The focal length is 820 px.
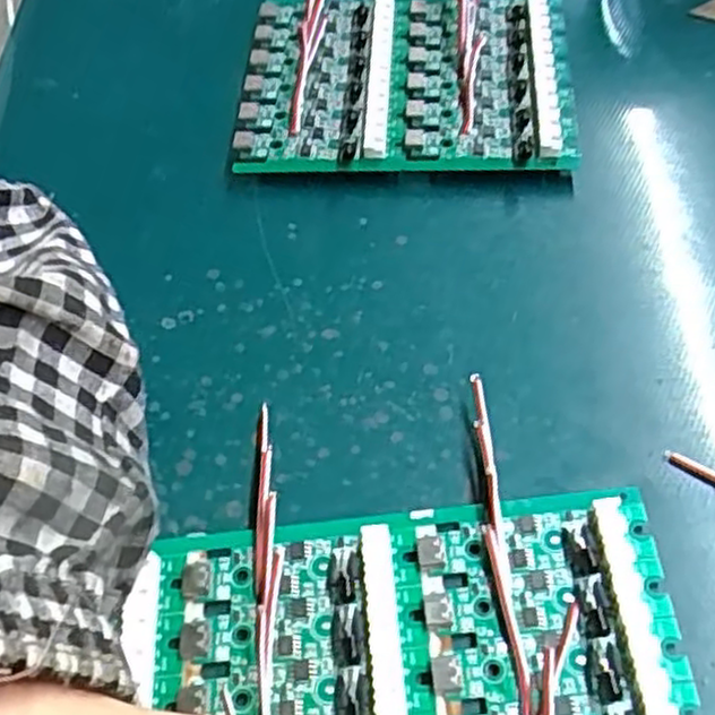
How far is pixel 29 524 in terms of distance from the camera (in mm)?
170

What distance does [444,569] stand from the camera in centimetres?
21.6

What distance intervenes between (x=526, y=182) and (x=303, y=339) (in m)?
0.099

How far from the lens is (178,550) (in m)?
0.227

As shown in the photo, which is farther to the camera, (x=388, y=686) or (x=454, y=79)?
(x=454, y=79)

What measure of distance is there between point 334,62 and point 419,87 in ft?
0.126

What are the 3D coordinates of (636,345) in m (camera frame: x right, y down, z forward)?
(0.088, -0.004, 0.254)

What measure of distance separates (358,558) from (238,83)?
0.668ft

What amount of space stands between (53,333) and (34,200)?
0.076 m

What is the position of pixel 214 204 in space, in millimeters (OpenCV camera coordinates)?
(-52, -56, 306)

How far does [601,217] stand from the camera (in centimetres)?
28.0

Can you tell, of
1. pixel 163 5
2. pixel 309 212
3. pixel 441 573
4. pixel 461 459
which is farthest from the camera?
pixel 163 5

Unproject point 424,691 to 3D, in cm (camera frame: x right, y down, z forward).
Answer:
(1.7, 8.3, 19.9)

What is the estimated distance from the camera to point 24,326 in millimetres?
200

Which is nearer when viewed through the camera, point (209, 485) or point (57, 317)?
point (57, 317)

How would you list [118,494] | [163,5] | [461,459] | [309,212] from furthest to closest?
[163,5], [309,212], [461,459], [118,494]

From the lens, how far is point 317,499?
234 mm

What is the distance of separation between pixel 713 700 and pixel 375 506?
0.327 feet

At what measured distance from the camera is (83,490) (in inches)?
7.05

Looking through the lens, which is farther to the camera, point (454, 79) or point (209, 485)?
point (454, 79)

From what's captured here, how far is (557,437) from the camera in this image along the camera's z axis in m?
0.238

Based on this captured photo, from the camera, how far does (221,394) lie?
0.258 metres

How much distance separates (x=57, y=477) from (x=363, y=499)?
8.9 centimetres
